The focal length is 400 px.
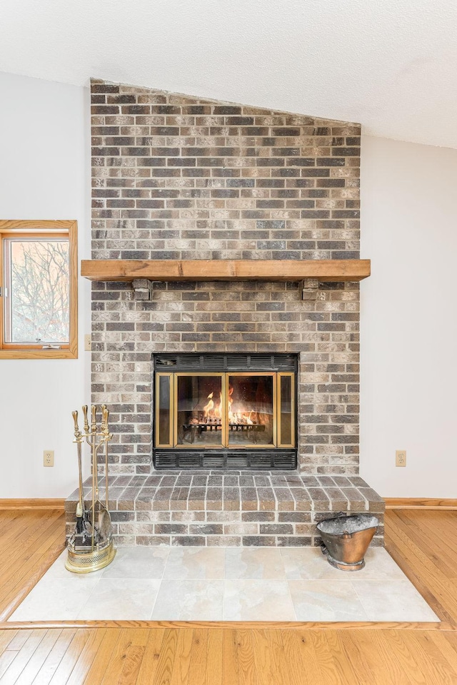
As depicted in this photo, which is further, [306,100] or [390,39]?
[306,100]

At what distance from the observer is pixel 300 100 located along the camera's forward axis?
2.29 m

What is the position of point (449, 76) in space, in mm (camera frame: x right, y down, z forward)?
(1068, -1286, 1932)

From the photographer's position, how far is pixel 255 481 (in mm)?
2391

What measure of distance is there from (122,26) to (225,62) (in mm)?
519

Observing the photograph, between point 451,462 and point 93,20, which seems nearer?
point 93,20

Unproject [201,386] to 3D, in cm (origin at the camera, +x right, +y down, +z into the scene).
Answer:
(-17, 28, 259)

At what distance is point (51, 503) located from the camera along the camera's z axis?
8.44ft

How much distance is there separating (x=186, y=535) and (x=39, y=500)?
3.55 ft

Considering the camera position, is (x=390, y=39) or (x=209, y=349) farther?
(x=209, y=349)

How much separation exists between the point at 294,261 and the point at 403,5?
1.13m

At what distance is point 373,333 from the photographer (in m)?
2.55

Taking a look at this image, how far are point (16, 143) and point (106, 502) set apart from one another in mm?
2245

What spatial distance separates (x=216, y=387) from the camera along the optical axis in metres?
2.59

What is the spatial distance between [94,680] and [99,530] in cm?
75

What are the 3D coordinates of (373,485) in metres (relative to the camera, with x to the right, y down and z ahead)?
(0.94, 0.92, 2.57)

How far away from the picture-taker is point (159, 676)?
1.34 meters

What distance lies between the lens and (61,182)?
251 centimetres

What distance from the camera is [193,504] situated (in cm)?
214

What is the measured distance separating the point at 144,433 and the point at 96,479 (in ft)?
1.48

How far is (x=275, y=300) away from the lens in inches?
97.7
